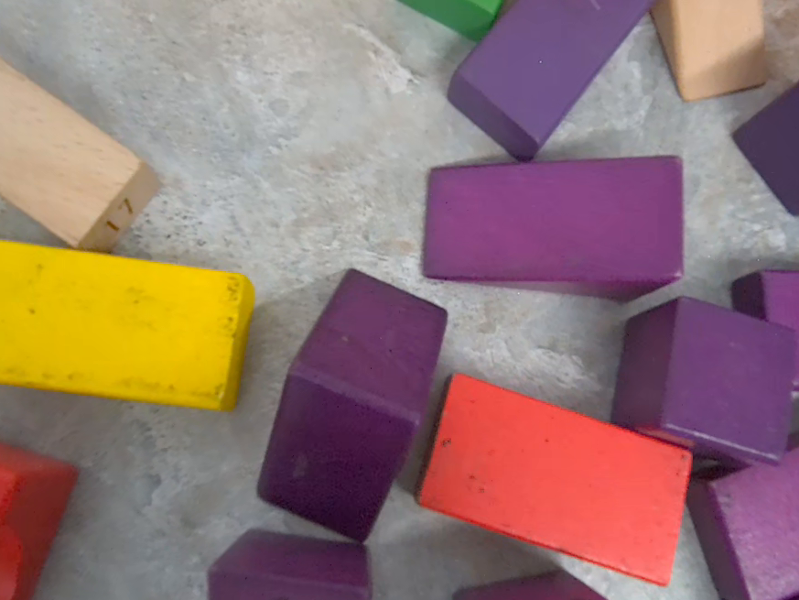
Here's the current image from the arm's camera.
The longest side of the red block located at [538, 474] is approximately 5.9 centimeters.
